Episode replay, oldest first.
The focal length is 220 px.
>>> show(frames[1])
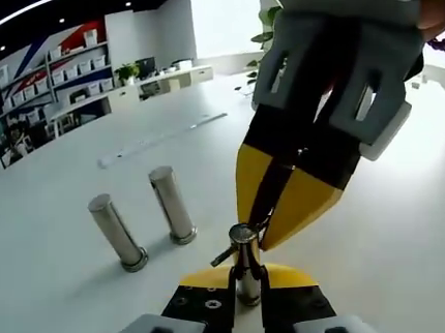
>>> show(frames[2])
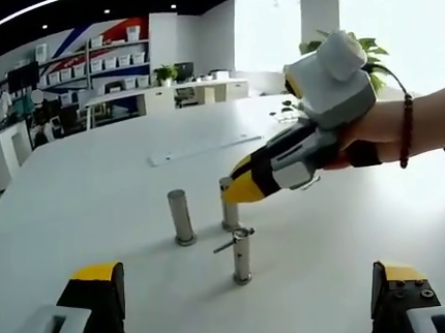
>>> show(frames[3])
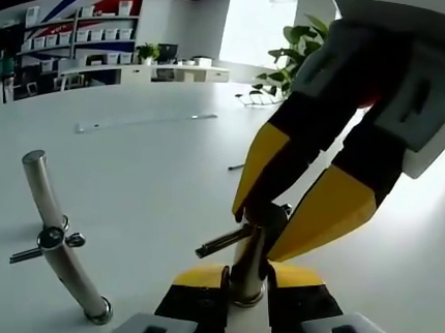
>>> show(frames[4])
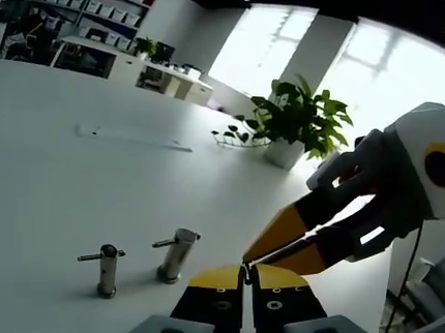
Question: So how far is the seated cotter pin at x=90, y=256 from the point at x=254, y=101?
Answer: 78.2 cm

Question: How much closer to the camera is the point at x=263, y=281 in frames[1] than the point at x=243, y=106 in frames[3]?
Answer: 53.2 cm

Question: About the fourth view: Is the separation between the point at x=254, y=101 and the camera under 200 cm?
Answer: yes

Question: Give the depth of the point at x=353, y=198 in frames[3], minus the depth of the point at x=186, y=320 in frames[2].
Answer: -8.6 cm

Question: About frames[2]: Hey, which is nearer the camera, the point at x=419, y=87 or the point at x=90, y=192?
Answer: the point at x=90, y=192

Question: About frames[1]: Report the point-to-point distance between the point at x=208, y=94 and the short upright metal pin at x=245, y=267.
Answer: 72.0 cm

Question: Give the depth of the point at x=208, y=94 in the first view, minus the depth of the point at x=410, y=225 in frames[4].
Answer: 64.1 cm

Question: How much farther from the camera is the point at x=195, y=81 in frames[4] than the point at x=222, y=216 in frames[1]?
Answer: 289.6 cm

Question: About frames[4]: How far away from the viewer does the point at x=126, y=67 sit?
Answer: 235.4 cm

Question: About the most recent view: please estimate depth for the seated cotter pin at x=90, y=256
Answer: 12.7 cm

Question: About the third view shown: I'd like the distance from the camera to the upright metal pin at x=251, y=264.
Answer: 9.4 cm

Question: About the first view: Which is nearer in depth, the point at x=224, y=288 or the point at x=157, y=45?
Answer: the point at x=224, y=288

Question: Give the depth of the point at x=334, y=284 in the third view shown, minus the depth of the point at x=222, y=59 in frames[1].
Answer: -332.2 cm

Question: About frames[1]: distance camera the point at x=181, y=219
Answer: 16.9 cm

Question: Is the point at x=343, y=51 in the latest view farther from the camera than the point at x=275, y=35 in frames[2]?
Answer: no

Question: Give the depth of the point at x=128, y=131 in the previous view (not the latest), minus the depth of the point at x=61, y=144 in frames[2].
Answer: -34.9 cm

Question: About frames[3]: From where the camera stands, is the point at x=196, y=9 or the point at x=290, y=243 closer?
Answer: the point at x=290, y=243

